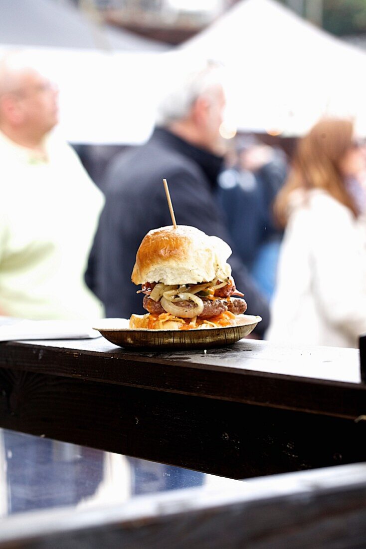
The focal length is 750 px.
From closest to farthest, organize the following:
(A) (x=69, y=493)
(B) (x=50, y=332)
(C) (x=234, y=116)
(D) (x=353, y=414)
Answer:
(D) (x=353, y=414), (A) (x=69, y=493), (B) (x=50, y=332), (C) (x=234, y=116)

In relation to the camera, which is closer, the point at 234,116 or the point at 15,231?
the point at 15,231

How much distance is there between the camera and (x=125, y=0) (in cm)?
577

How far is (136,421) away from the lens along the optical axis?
176cm

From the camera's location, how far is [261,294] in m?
3.76

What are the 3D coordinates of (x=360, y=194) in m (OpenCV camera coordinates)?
(1.00, -0.45, 4.27)

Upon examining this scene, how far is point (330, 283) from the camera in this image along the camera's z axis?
3729mm

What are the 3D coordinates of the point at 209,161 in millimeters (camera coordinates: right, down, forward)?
(135, -581, 3900)

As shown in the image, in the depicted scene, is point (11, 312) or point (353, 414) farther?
point (11, 312)

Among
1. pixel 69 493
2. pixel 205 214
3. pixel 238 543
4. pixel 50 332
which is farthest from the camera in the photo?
pixel 205 214

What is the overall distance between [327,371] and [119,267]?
7.94ft

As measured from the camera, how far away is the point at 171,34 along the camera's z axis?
5.48m

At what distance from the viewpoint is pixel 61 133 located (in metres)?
4.64

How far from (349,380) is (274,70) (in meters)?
4.32

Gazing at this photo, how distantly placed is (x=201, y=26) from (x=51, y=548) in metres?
5.37

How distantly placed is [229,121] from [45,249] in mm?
2162

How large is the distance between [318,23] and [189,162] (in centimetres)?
265

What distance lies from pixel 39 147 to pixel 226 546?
351cm

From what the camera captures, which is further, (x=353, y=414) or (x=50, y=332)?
(x=50, y=332)

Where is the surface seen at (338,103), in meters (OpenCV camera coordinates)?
(0.99, -1.09, 4.81)

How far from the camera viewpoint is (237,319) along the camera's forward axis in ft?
5.79

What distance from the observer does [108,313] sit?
12.6 feet

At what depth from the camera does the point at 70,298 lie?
388 centimetres
